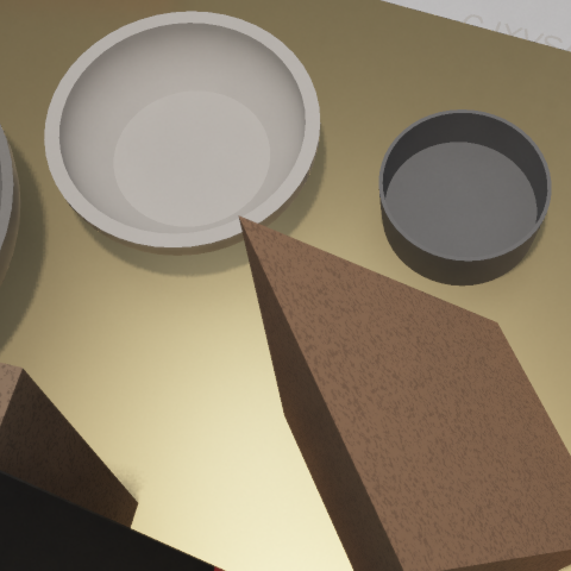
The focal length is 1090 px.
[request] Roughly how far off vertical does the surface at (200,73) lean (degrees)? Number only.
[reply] 49
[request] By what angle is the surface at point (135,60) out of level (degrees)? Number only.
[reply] 64
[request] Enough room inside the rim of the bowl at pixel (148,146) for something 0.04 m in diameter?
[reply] yes
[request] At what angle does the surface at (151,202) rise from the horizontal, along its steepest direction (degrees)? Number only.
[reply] 0
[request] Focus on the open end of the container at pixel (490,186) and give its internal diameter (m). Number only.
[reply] 0.05
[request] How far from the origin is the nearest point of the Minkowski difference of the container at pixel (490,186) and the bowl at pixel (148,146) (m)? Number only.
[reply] 0.02
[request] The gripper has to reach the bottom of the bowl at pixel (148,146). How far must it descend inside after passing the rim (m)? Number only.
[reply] 0.02
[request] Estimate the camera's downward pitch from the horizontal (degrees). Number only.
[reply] 66
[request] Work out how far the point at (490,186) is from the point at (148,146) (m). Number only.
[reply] 0.11
